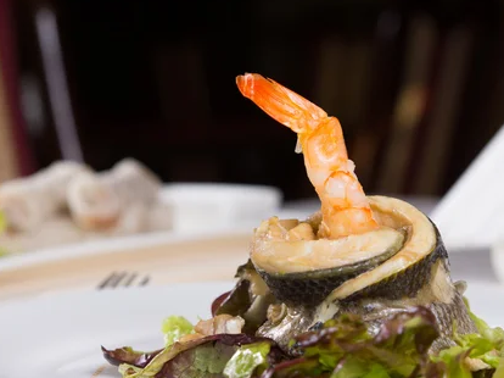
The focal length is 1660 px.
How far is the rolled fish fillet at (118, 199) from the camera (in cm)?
89.7
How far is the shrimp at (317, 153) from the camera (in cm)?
47.8
